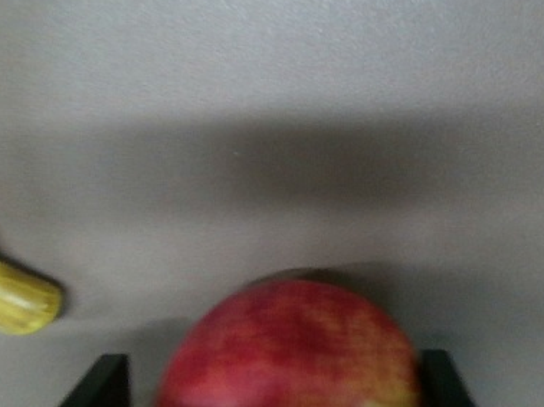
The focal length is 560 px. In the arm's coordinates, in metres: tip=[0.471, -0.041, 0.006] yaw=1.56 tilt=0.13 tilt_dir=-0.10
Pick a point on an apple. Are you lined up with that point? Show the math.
Apple: pixel (284, 391)
Where the gripper would land: (276, 370)
Gap right in the picture ~ 0.006 m
Gap up in the picture ~ 0.022 m (measured parallel to the ground, though from here the point appears below the landing spot)
Picture right, in the arm's axes = (cos(yaw), sin(yaw)) = (cos(1.56), sin(1.56)) = (0.011, 1.000)
Picture up, in the arm's axes = (-sin(yaw), cos(yaw)) = (-1.000, 0.011)
Move = gap right * picture right + gap up * picture up = 0.006 * (0.011, 1.000) + 0.022 * (-1.000, 0.011) = (-0.022, 0.006) m
Goal = tip + move = (0.471, -0.041) + (-0.022, 0.006) = (0.449, -0.035) m
Length of the move = sqrt((-0.022)**2 + 0.006**2) = 0.023 m
Lined up (within 0.02 m)? 0.023 >= 0.02, so no
